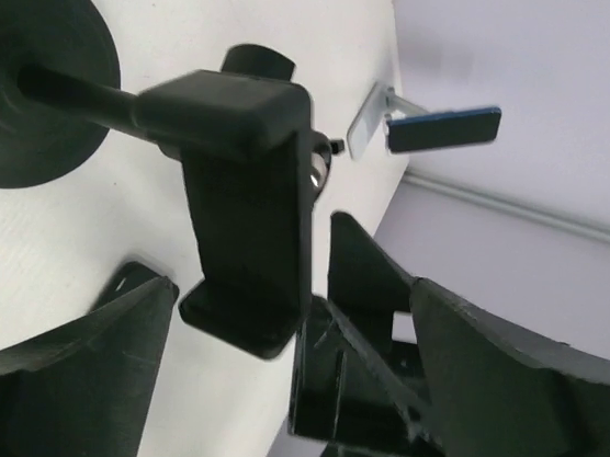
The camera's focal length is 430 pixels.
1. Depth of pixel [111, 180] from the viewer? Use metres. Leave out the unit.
0.282
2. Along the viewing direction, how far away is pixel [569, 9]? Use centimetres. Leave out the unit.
47.3
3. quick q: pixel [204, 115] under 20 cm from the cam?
yep
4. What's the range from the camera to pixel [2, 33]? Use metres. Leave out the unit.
0.187
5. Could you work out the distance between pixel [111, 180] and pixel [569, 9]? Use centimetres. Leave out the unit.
50.2
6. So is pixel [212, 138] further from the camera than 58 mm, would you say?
yep
